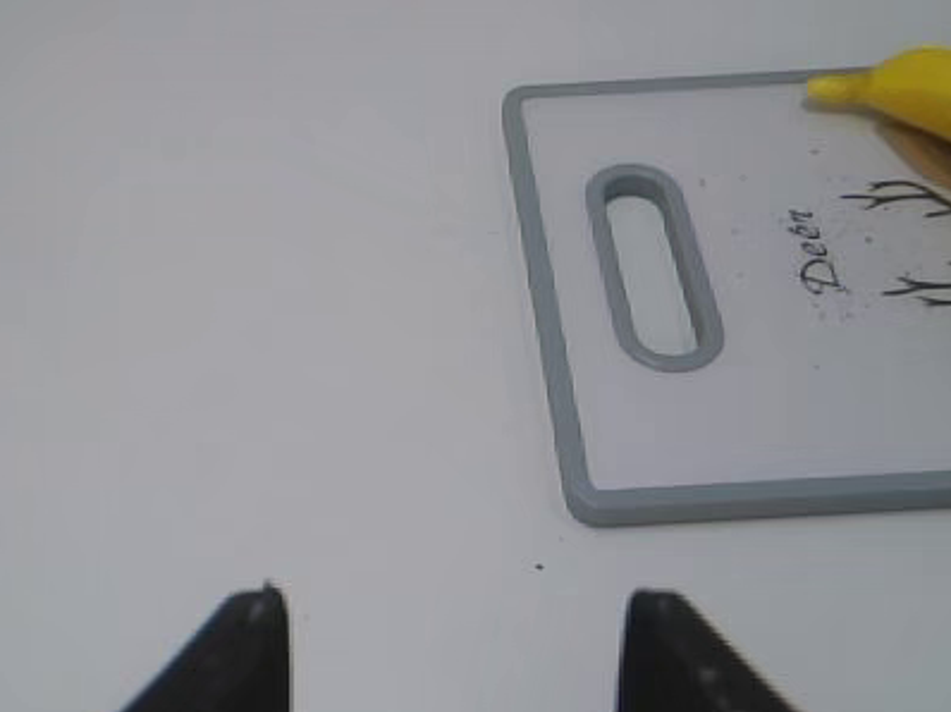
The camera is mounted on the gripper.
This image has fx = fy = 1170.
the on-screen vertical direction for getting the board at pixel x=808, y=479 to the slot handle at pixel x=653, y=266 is up
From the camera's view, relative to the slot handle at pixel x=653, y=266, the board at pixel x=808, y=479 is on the right.
